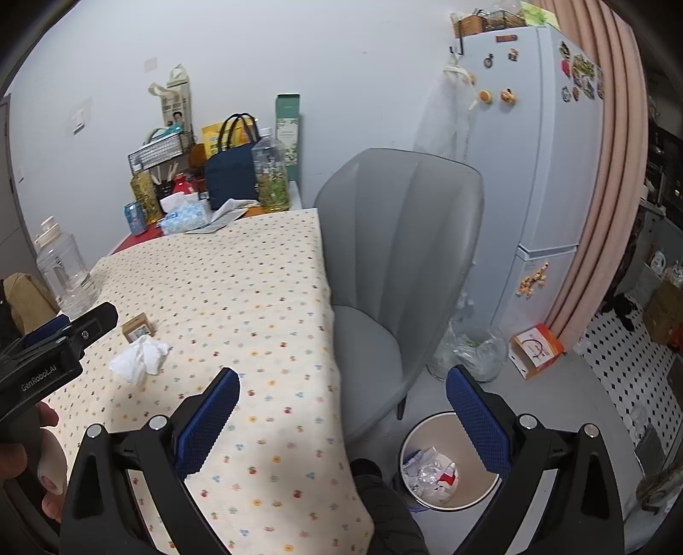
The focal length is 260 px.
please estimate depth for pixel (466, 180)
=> 44.6 cm.
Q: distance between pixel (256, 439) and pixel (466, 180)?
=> 54.4 cm.
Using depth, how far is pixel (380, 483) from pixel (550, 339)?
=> 121.1 cm.
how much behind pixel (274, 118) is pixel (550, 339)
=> 16.1 cm.
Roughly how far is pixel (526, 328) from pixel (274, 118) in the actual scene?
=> 149.4 cm.
